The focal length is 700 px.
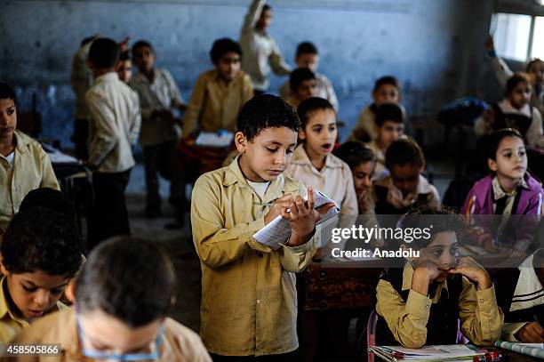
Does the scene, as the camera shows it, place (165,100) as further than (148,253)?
Yes

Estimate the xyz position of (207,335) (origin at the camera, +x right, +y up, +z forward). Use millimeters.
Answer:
(-209, -501, 2258)

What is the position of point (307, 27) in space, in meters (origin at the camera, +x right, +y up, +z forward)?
(0.42, 1.85, 8.38)

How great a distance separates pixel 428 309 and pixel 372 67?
6.79 m

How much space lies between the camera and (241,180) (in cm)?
223

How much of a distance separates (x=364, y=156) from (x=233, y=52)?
1.99 m

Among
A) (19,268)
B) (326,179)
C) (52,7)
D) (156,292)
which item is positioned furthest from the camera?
(52,7)

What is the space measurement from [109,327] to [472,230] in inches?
93.1

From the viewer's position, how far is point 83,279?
1.26 m

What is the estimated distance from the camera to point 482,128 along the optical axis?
5.77 metres

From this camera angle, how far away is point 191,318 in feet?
12.7

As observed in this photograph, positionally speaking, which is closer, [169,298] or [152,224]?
[169,298]

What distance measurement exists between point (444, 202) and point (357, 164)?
30.1 inches

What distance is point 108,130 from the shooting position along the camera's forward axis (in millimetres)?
4531

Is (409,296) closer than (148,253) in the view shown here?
No

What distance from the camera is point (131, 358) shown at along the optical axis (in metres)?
1.28

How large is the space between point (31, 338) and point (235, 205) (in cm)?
94

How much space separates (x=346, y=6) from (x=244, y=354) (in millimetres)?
6849

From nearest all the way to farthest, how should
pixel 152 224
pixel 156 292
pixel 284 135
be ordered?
1. pixel 156 292
2. pixel 284 135
3. pixel 152 224

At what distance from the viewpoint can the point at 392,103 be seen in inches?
199

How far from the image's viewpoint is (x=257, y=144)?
2182 millimetres

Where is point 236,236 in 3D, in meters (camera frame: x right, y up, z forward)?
(-0.11, -0.17, 2.11)

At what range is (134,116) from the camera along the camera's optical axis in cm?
482
